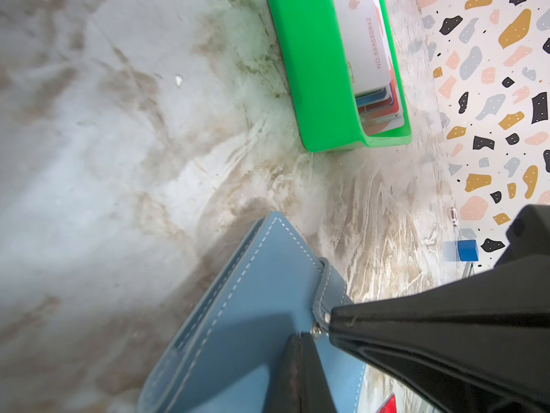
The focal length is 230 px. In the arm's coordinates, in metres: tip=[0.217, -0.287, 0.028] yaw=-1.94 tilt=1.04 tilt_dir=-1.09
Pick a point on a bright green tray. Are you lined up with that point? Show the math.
Bright green tray: pixel (304, 20)
Where the gripper would land if lowered vertically: (271, 338)
Offset right in the image ≈ -0.006 m (measured parallel to the ground, though from here the point appears right of the landing spot)
Offset up in the image ≈ 0.145 m
Image right, in the arm's axes = (cos(yaw), sin(yaw)) = (cos(-1.94), sin(-1.94)) = (-0.361, -0.933)
Image up, in the arm's axes = (-sin(yaw), cos(yaw)) = (0.933, -0.361)
Move = offset right · image right + offset up · image up = -0.006 · (-0.361, -0.933) + 0.145 · (0.933, -0.361) = (0.137, -0.047) m
Goal = tip + move = (0.217, -0.287) + (0.137, -0.047) = (0.354, -0.334) m
Length of the move = √(0.137² + (-0.047)²) = 0.145 m
Lined up (within 0.02 m)? 0.145 ≥ 0.02, so no
